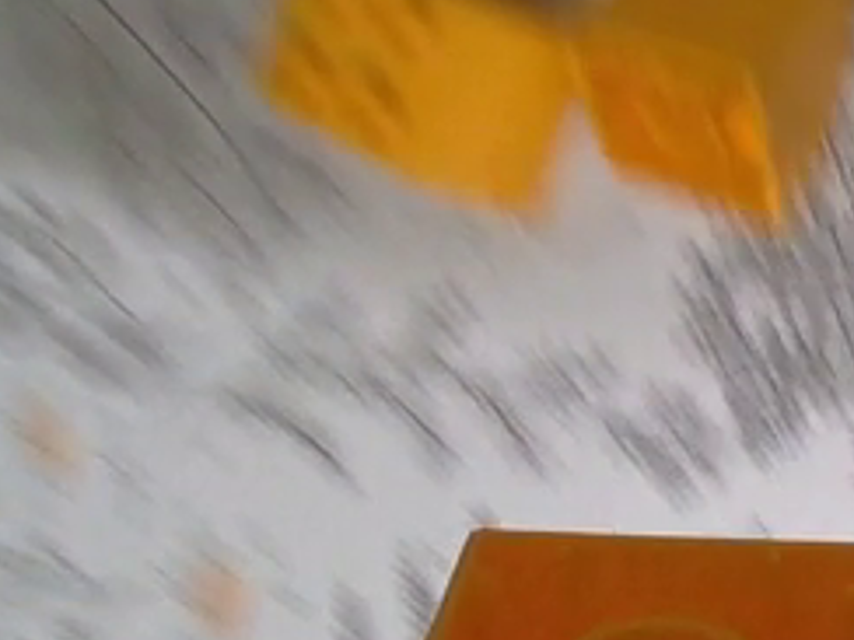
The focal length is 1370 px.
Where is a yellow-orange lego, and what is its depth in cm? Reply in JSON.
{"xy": [719, 50], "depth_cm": 18.4}
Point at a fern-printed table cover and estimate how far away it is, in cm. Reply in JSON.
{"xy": [8, 435], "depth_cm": 30.9}
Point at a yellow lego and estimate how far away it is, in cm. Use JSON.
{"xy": [421, 43], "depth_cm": 21.9}
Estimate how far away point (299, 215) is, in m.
0.260
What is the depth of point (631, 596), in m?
0.103
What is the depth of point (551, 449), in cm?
23.8
